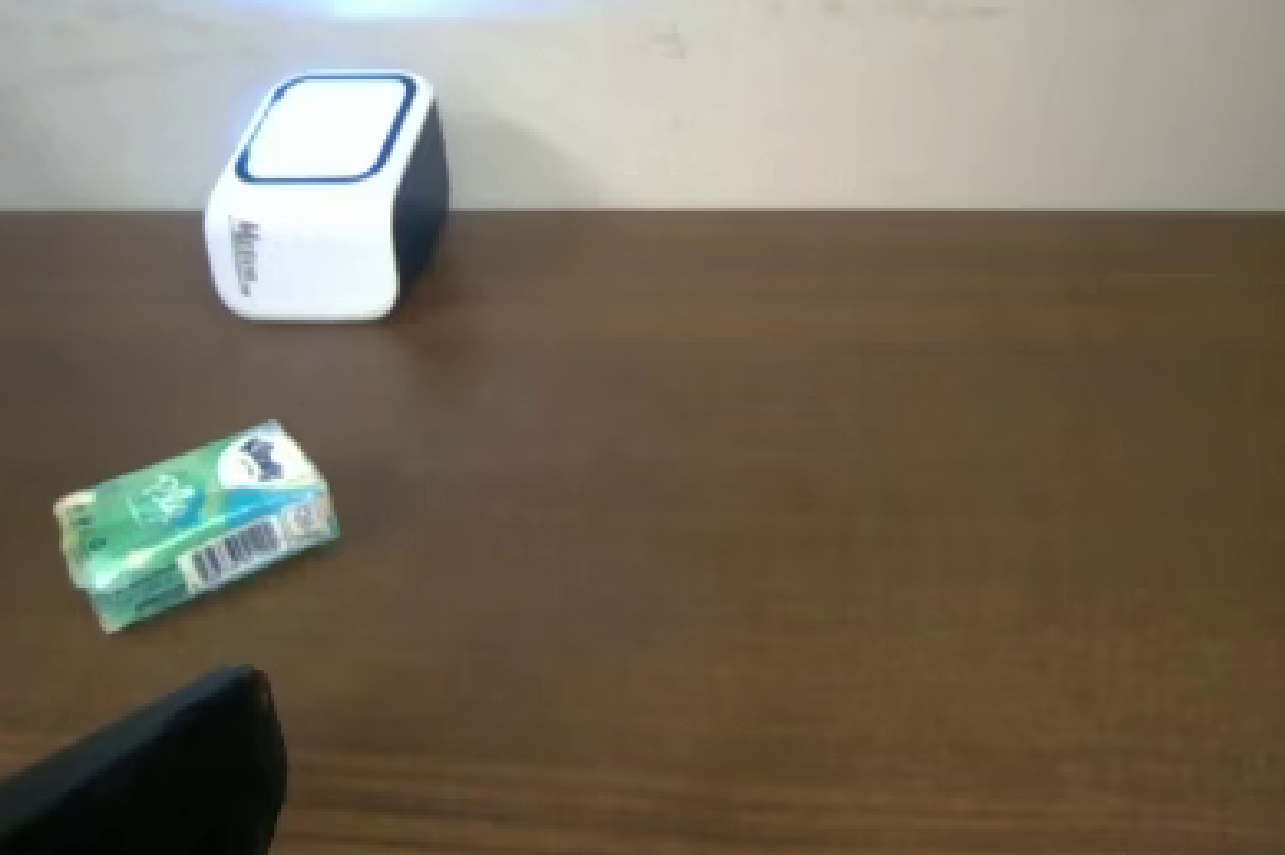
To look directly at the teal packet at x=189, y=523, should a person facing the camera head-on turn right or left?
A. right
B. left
A

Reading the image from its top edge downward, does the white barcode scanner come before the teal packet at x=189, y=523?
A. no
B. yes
B

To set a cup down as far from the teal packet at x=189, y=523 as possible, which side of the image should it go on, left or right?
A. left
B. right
B

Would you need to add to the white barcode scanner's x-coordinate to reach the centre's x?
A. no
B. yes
B

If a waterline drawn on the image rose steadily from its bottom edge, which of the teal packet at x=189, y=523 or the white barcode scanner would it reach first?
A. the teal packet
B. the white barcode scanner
A

